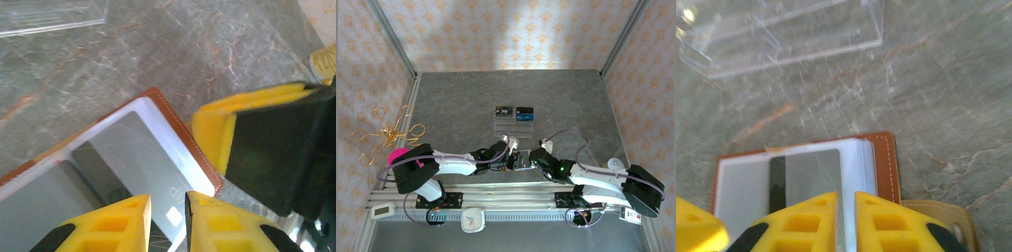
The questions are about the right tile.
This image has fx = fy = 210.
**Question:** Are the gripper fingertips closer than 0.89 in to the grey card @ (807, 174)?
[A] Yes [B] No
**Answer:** B

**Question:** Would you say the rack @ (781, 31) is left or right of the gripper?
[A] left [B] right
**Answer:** A

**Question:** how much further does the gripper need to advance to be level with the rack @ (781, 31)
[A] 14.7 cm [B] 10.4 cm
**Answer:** A

